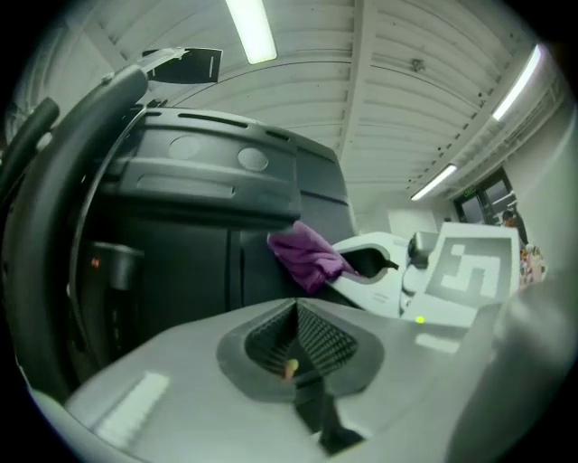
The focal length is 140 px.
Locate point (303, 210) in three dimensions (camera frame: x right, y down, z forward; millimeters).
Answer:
(23, -39, 246)

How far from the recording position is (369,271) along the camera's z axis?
0.156 m

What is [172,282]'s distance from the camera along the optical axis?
12.6 cm

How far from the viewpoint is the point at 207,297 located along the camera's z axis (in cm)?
13.8

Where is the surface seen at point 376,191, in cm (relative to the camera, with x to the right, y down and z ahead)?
(196.9, -93.4, 280.6)

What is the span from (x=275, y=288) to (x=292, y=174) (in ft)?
0.485

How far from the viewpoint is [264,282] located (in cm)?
17.5

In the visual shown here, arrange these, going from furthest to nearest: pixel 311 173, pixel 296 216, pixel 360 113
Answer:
1. pixel 360 113
2. pixel 311 173
3. pixel 296 216

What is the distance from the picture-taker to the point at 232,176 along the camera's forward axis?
4.36 inches

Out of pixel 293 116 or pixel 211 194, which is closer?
pixel 211 194

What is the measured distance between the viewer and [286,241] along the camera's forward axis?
0.161m

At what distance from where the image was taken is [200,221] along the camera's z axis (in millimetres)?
102

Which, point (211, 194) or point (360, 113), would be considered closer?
point (211, 194)

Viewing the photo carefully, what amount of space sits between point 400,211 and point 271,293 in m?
3.765

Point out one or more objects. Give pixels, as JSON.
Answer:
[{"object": "ceiling", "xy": [397, 81]}]

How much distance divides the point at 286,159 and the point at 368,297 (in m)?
0.166

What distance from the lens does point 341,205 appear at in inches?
11.86

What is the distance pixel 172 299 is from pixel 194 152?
162mm
